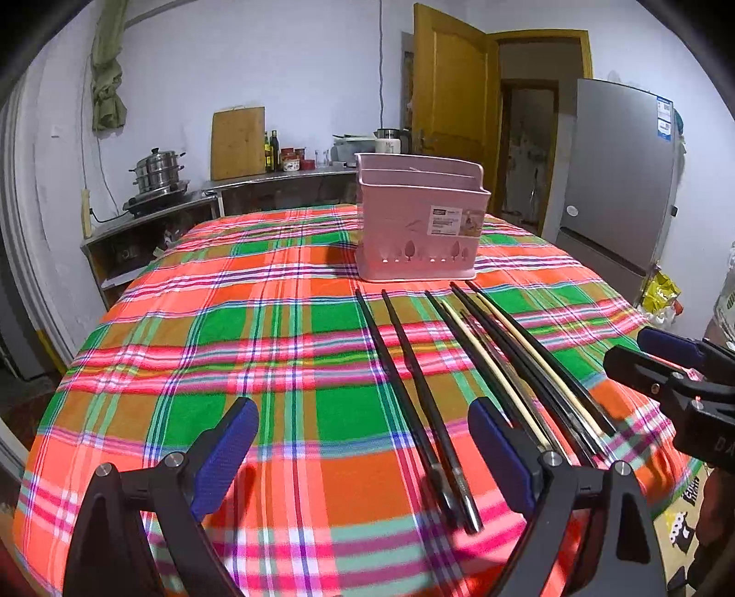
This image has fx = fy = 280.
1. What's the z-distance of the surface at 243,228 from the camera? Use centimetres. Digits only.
47.0
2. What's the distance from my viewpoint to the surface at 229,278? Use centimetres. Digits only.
31.4
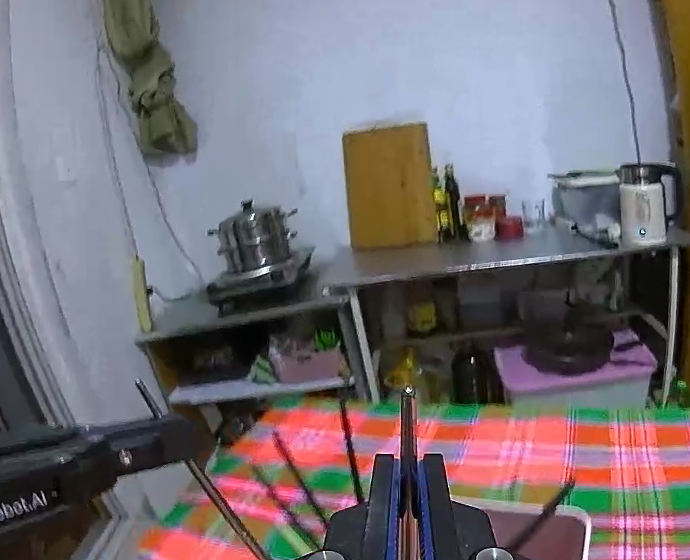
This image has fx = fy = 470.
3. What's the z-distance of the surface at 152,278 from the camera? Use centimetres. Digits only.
161.5
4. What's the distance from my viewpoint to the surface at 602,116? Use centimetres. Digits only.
151.0
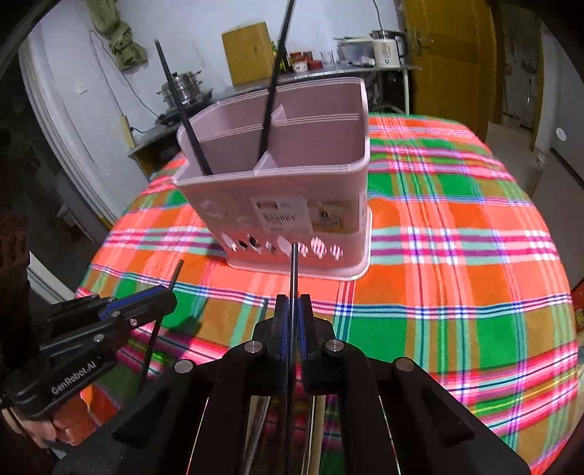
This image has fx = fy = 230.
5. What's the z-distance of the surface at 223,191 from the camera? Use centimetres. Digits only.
14.6
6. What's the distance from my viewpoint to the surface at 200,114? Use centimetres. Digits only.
17.5
